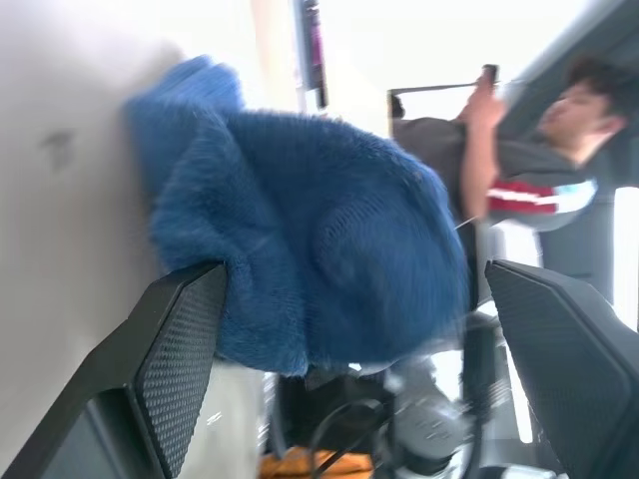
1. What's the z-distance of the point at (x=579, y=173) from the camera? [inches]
36.1 inches.
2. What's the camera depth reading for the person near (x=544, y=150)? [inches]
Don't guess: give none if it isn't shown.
37.2 inches.
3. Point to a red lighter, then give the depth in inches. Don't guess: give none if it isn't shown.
none
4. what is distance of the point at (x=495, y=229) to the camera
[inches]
6.4 inches.
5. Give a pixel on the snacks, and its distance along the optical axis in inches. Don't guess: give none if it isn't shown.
none
